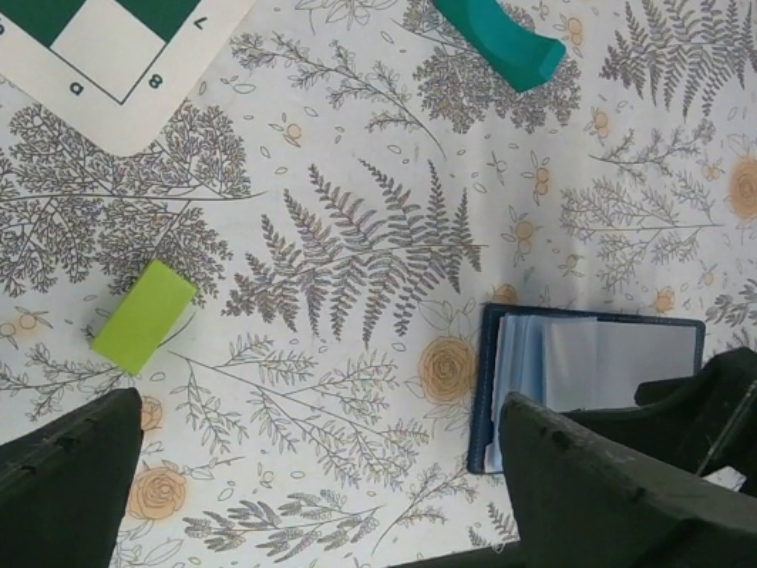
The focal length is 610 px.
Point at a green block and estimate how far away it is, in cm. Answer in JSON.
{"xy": [143, 319], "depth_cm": 27.8}
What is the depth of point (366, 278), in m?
0.334
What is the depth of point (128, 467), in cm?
13.9
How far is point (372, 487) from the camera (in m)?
0.345
